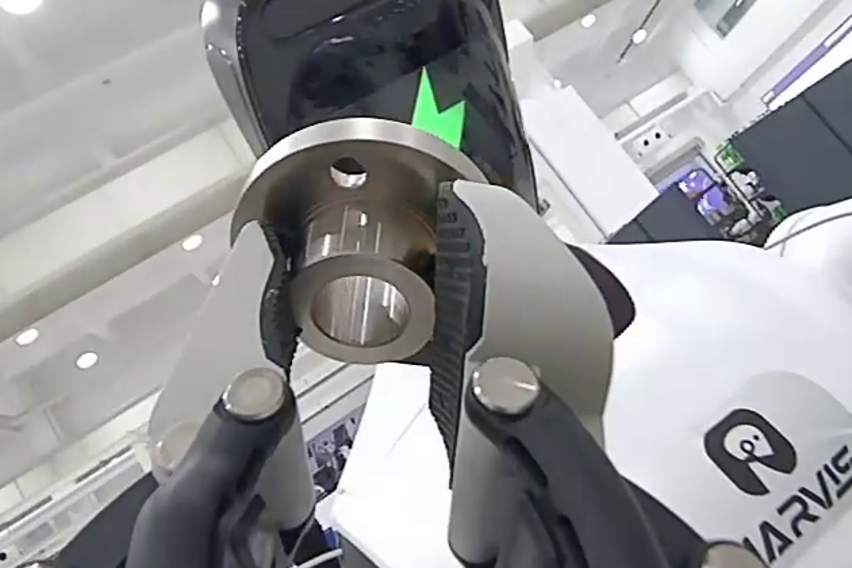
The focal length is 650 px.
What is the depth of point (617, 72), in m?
7.093
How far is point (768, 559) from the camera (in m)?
0.234
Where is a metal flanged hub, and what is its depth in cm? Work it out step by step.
Location: (349, 190)
Edge pixels: (307, 346), (384, 120)
Span in the image = √((384 - 307)² + (346 - 120)²) = 239 px
True span ≈ 4.9 cm
Depth = focal length · true span / span in the image = 650 · 4.9 / 239 = 13.3 cm
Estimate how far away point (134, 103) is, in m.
4.695
